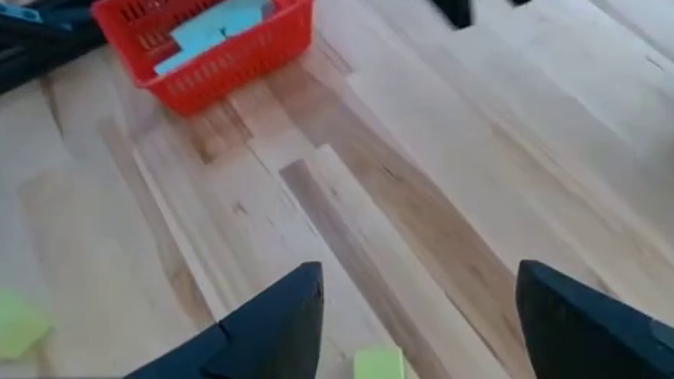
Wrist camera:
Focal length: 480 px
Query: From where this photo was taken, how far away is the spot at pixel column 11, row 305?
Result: approximately 34.9 cm
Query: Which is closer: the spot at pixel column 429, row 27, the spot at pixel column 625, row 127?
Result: the spot at pixel column 625, row 127
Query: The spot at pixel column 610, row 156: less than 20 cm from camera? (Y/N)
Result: N
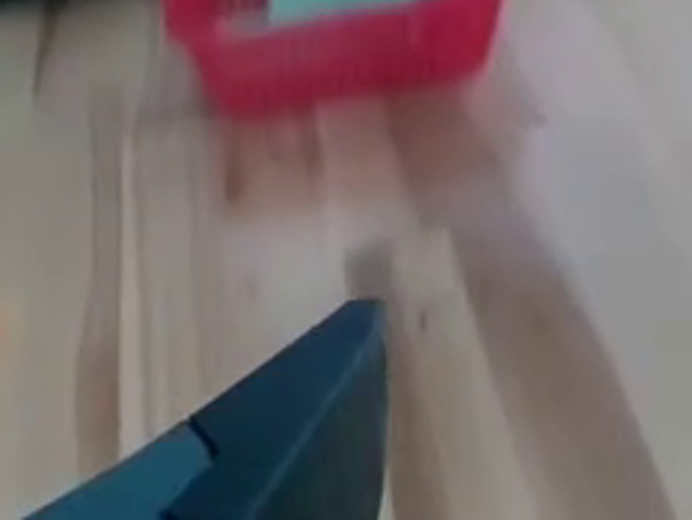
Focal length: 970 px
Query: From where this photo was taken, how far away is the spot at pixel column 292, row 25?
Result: approximately 41.5 cm
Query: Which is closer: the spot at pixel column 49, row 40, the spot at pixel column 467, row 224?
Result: the spot at pixel column 467, row 224
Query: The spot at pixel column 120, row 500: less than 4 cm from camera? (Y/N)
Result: N
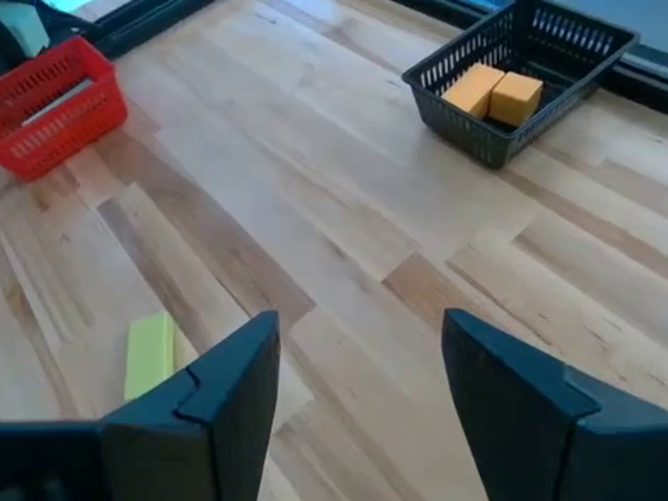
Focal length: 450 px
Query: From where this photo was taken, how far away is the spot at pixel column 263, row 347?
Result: approximately 8.6 cm
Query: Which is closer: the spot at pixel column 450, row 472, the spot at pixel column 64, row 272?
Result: the spot at pixel column 450, row 472
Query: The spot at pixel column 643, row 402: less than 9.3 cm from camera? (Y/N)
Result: Y
